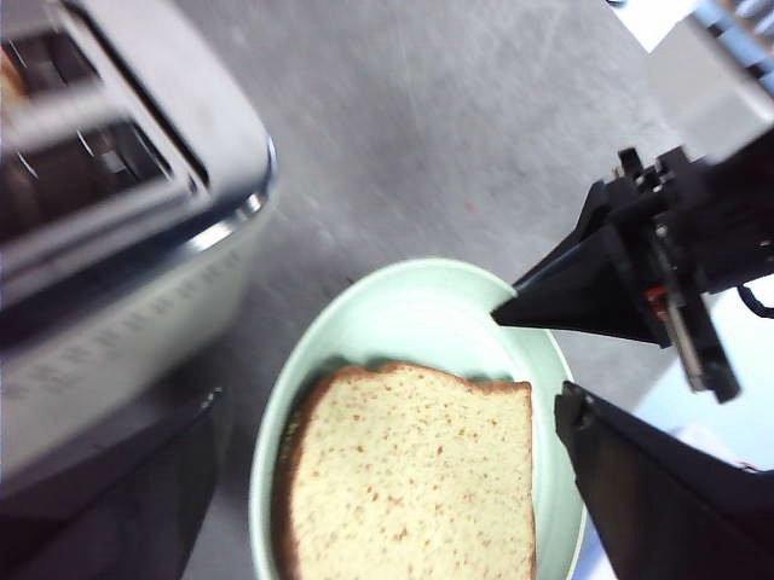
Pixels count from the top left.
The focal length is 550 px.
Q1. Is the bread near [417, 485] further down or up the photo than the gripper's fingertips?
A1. down

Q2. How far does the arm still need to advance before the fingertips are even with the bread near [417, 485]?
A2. ~82 mm

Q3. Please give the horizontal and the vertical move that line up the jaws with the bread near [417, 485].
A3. 10 mm right, then 93 mm down

